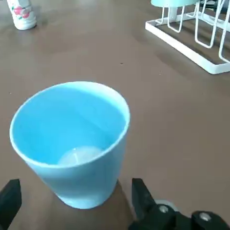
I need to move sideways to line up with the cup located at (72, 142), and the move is 7 mm left.
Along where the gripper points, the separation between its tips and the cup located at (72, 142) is 28 mm.
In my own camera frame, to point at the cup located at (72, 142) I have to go up.
